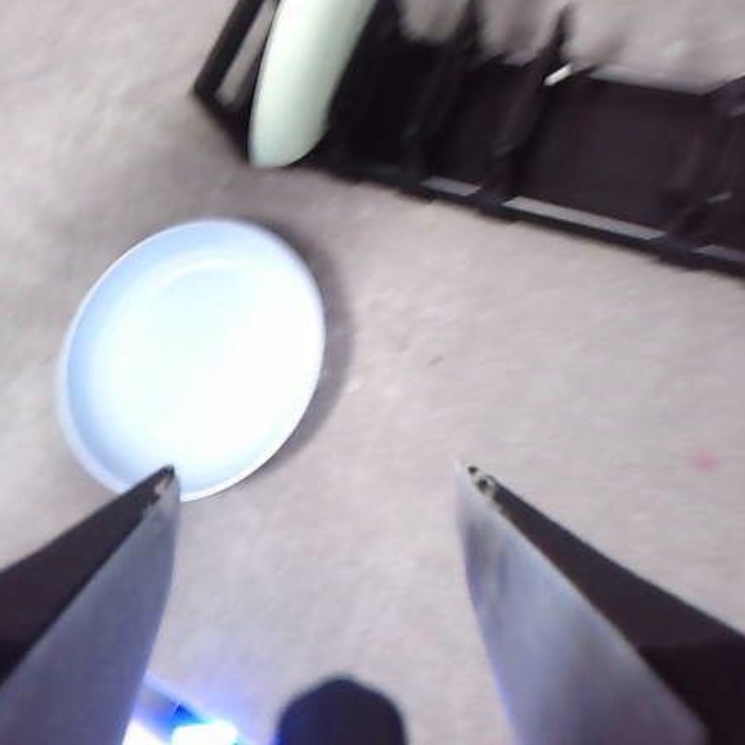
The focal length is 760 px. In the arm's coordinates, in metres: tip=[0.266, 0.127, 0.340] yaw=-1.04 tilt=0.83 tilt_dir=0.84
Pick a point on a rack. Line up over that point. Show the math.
Rack: at (587, 140)
Going straight down, the gripper lands at: (510, 609)
Gap right in the image ≈ 0.073 m
Gap up in the image ≈ 0.279 m
Image right, in the arm's axes = (cos(yaw), sin(yaw)) = (cos(-1.04), sin(-1.04)) = (0.506, -0.862)
Image up, in the arm's axes = (-sin(yaw), cos(yaw)) = (0.862, 0.506)
Move = gap right × image right + gap up × image up = 0.073 × (0.506, -0.862) + 0.279 × (0.862, 0.506) = (0.277, 0.078) m
Goal = tip + move = (0.266, 0.127) + (0.277, 0.078) = (0.543, 0.205) m
Distance to move = √(0.277² + 0.078²) = 0.288 m
Lined up before moving (within 0.02 m)? 0.288 ≥ 0.02, so no
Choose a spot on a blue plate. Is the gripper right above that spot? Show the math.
Blue plate: at (195, 357)
Going straight down, the gripper lands at: (510, 609)
Gap right in the image ≈ -0.204 m
Gap up in the image ≈ 0.170 m
Image right, in the arm's axes = (cos(yaw), sin(yaw)) = (cos(-1.04), sin(-1.04)) = (0.506, -0.862)
Image up, in the arm's axes = (-sin(yaw), cos(yaw)) = (0.862, 0.506)
Move = gap right × image right + gap up × image up = -0.204 × (0.506, -0.862) + 0.170 × (0.862, 0.506) = (0.043, 0.262) m
Goal = tip + move = (0.266, 0.127) + (0.043, 0.262) = (0.309, 0.389) m
Distance to move = √(0.043² + 0.262²) = 0.266 m
Lined up (within 0.02 m)? 0.266 ≥ 0.02, so no
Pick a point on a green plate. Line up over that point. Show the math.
Green plate: at (310, 47)
Going straight down, the gripper lands at: (510, 609)
Gap right in the image ≈ -0.066 m
Gap up in the image ≈ 0.269 m
Image right, in the arm's axes = (cos(yaw), sin(yaw)) = (cos(-1.04), sin(-1.04)) = (0.506, -0.862)
Image up, in the arm's axes = (-sin(yaw), cos(yaw)) = (0.862, 0.506)
Move = gap right × image right + gap up × image up = -0.066 × (0.506, -0.862) + 0.269 × (0.862, 0.506) = (0.198, 0.193) m
Goal = tip + move = (0.266, 0.127) + (0.198, 0.193) = (0.464, 0.320) m
Distance to move = √(0.198² + 0.193²) = 0.277 m
Lined up before moving (within 0.02 m)? 0.277 ≥ 0.02, so no
